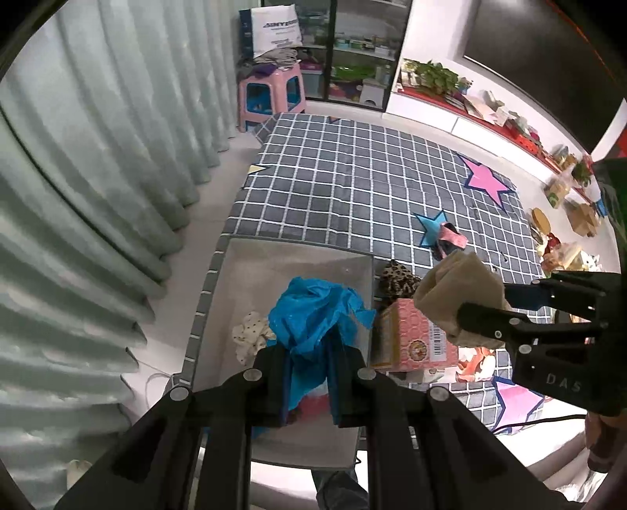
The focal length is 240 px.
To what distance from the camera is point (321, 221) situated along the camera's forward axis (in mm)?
447

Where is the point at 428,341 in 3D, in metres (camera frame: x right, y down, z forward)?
(0.125, 0.077, 0.219)

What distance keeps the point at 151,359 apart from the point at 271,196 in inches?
33.74

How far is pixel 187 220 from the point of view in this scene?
41.27 inches

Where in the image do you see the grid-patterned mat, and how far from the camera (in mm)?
[352, 188], 485 mm

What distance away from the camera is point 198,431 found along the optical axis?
0.060 m

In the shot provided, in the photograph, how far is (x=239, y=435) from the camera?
1.96 inches

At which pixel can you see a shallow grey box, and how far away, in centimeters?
[243, 274], 39.1 centimeters

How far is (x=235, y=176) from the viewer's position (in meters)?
1.211

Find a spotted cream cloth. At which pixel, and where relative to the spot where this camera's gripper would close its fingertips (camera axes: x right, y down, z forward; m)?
[250, 337], offset (-0.072, 0.056, 0.166)

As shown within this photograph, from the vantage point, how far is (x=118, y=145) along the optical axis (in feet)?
1.665

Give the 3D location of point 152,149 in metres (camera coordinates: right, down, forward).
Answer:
(-0.580, -0.443, 0.684)

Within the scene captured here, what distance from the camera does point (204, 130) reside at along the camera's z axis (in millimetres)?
983

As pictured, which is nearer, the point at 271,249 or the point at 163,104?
the point at 271,249

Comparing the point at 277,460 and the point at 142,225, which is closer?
the point at 277,460

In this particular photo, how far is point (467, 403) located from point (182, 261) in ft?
3.699

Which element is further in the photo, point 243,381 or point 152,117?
point 152,117

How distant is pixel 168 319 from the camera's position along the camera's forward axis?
2.894ft

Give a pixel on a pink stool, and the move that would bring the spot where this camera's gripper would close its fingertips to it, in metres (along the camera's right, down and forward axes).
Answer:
(270, 93), offset (-0.206, -1.015, 0.962)

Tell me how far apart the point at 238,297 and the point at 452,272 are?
1.052 feet

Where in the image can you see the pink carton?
(411, 337)

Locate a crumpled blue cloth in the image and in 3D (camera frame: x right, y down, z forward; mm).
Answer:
[314,314], at (3, 19, 98)

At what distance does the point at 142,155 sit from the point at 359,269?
0.813m
